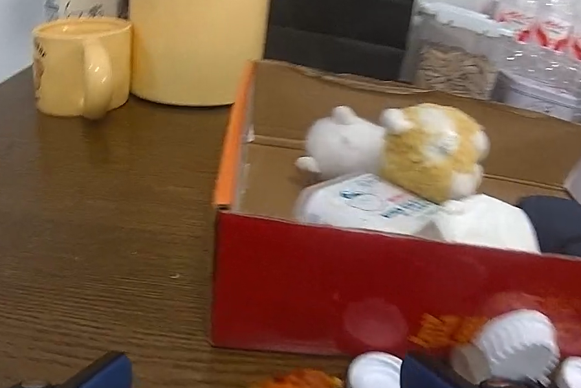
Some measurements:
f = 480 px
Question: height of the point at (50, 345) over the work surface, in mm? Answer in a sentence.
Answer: Its height is 0 mm.

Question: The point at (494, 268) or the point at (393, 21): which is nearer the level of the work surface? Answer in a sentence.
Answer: It's the point at (494, 268).

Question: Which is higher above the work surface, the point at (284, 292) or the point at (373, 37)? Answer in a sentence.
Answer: The point at (373, 37) is higher.

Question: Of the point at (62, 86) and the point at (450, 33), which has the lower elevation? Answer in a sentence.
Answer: It's the point at (62, 86).

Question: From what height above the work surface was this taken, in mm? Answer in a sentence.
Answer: The camera is at 165 mm.

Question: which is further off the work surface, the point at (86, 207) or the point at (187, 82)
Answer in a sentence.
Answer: The point at (187, 82) is higher.

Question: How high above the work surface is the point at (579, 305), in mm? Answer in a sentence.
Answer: Its height is 47 mm.

